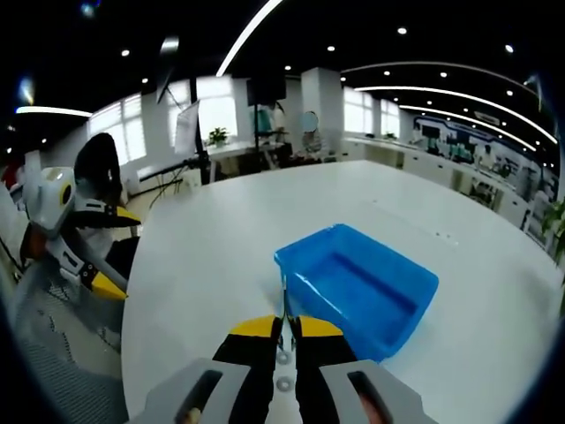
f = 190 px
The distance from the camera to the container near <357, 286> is 0.225 metres.
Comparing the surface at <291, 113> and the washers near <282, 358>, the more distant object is the surface at <291, 113>.
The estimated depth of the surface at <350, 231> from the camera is 0.257 metres.
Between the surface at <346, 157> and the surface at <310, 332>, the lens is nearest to the surface at <310, 332>.
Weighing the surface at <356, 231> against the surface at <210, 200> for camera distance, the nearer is the surface at <356, 231>.
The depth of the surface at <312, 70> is 3.005 metres.
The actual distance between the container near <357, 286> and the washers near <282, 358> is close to 0.133 metres.
